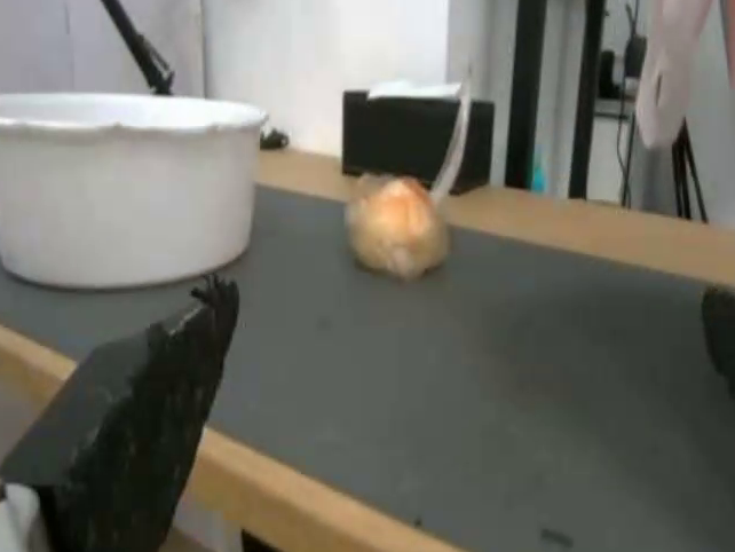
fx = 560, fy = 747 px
Q1. Estimate the depth separation of the surface at (645, 231) relative to the surface at (459, 506). (in cm)
A1. My estimate is 39.8 cm.

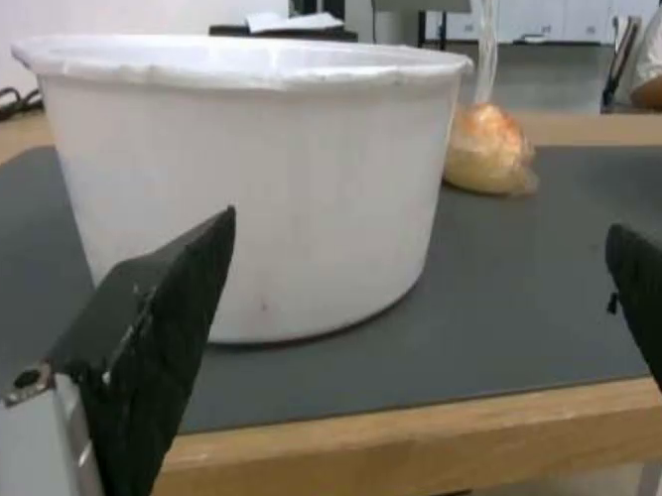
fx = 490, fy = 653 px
Q2. Estimate the depth separation of the surface at (549, 0) relative to the surface at (252, 282). (in cm)
A2. My estimate is 255.4 cm.

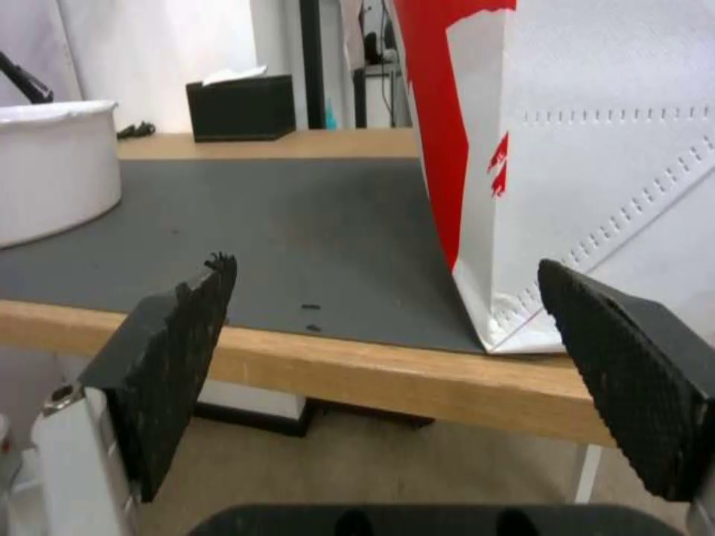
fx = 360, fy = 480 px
Q3. Estimate the depth separation of the surface at (661, 40) relative to the surface at (621, 406). (in cm)
A3. My estimate is 8.2 cm.

